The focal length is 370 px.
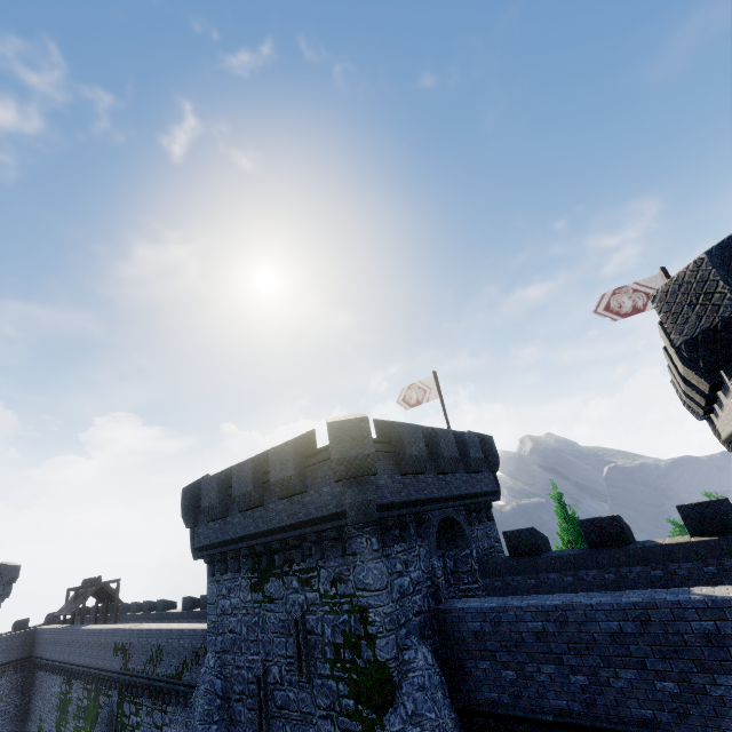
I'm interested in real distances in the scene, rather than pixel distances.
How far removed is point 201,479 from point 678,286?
17540 millimetres

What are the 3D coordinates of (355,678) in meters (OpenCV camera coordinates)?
(-0.31, 8.88, 10.39)

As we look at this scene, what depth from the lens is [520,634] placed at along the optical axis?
10.4m

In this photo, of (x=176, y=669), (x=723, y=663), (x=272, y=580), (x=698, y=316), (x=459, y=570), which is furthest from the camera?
(x=176, y=669)

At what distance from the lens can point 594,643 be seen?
30.5 feet

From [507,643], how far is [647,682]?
3.28 m

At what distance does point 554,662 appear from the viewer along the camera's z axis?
383 inches

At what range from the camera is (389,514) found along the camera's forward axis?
1174cm

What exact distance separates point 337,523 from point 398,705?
471 cm

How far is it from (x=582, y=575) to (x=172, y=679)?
23082 millimetres

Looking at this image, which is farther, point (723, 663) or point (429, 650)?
point (429, 650)

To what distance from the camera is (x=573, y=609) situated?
970 centimetres

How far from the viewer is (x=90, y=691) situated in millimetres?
29234

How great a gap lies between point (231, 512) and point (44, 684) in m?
43.3

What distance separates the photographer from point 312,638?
38.3 ft

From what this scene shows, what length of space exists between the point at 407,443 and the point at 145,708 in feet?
87.2

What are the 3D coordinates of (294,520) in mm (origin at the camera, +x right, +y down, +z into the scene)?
(-2449, 5310, 12539)

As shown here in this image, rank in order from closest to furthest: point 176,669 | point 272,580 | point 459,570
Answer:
point 272,580 < point 459,570 < point 176,669

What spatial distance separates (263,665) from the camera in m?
12.8

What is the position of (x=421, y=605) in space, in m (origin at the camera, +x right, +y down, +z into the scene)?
(1.79, 7.72, 11.80)

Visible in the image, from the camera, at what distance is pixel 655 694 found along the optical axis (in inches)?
330

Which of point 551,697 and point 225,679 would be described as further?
point 225,679

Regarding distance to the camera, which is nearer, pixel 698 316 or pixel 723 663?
pixel 698 316
